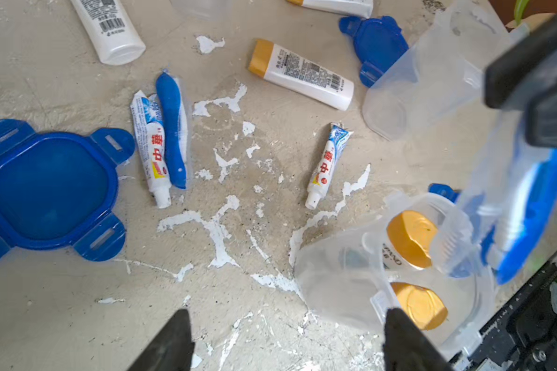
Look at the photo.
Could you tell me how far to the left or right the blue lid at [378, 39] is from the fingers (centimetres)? 12.0 cm right
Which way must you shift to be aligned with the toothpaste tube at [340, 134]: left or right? Right
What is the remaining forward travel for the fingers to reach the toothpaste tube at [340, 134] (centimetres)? Around 25.0 cm
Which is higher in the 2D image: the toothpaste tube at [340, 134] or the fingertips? The toothpaste tube at [340, 134]
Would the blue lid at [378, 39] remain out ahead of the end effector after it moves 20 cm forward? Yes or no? Yes
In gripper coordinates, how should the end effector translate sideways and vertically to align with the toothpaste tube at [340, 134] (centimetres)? 5.5 cm right / 5.3 cm down
